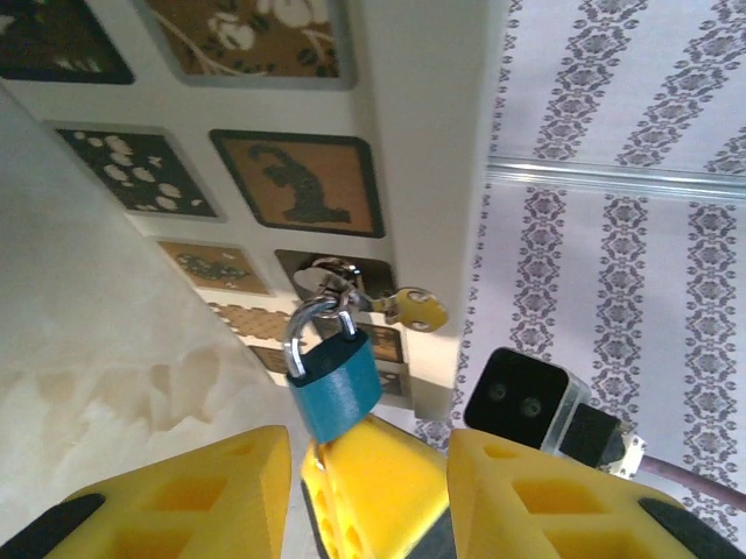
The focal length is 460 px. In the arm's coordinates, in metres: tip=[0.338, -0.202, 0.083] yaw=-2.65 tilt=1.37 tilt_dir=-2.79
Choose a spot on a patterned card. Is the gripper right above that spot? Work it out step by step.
Patterned card: pixel (324, 186)
Going straight down, the gripper lands at: (79, 394)
Offset right in the picture ≈ 0.020 m
Offset up in the picture ≈ 0.048 m
Picture right, in the arm's axes = (cos(yaw), sin(yaw)) = (cos(-2.65), sin(-2.65)) = (-0.882, -0.472)
Picture up, in the arm's axes = (-sin(yaw), cos(yaw)) = (0.472, -0.882)
Move = offset right × picture right + offset up × picture up = 0.020 × (-0.882, -0.472) + 0.048 × (0.472, -0.882) = (0.005, -0.052) m
New position = tip + move = (0.338, -0.202) + (0.005, -0.052) = (0.343, -0.254) m
Distance to move = √(0.005² + (-0.052)²) = 0.052 m
Lined up (within 0.02 m)? 0.052 ≥ 0.02, so no
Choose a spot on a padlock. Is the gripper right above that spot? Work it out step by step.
Padlock: pixel (335, 383)
Going straight down, the gripper lands at: (79, 394)
Offset right in the picture ≈ 0.026 m
Offset up in the picture ≈ -0.009 m, after correcting for the viewing angle (in raw pixels, the point is above the landing spot)
Picture right, in the arm's axes = (cos(yaw), sin(yaw)) = (cos(-2.65), sin(-2.65)) = (-0.882, -0.472)
Picture up, in the arm's axes = (-sin(yaw), cos(yaw)) = (0.472, -0.882)
Move = offset right × picture right + offset up × picture up = 0.026 × (-0.882, -0.472) + (-0.009) × (0.472, -0.882) = (-0.027, -0.004) m
New position = tip + move = (0.338, -0.202) + (-0.027, -0.004) = (0.311, -0.206) m
Distance to move = √((-0.027)² + (-0.004)²) = 0.027 m
Lined up (within 0.02 m)? 0.027 ≥ 0.02, so no
